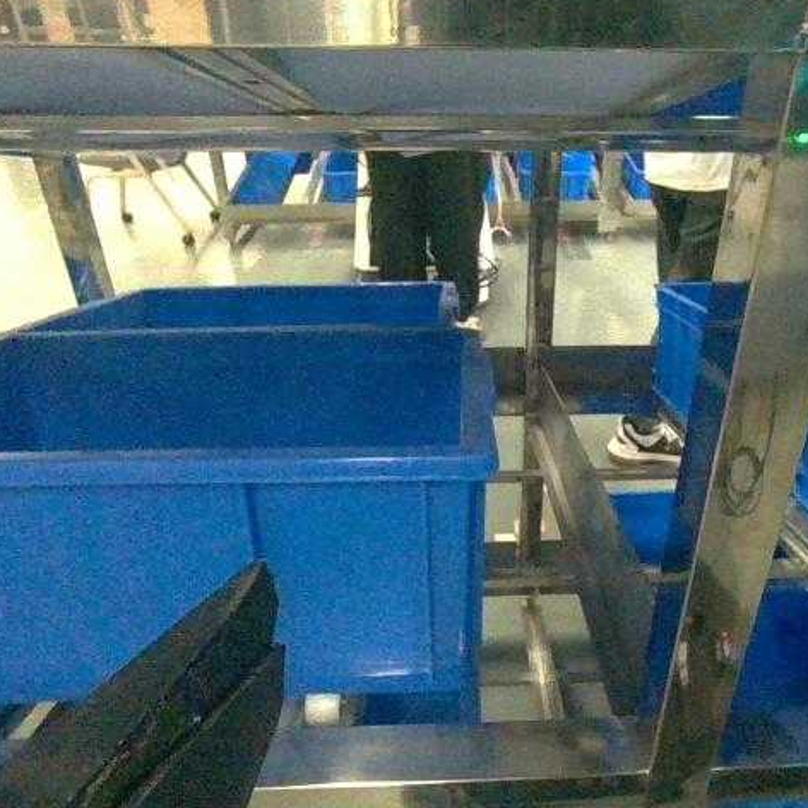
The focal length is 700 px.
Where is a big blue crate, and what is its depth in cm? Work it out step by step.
Location: (380, 303)
Opposite edges: (72, 310), (457, 303)
Size in the image = sqrt((457 - 72)^2 + (310 - 303)^2) = 385 px
Physical size ≈ 48.5 cm
Distance = focal length * physical size / size in the image = 700 * 48.5 / 385 = 88.2 cm
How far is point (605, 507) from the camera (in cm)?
61.8
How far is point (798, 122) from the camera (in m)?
0.225
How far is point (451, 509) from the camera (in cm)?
39.9
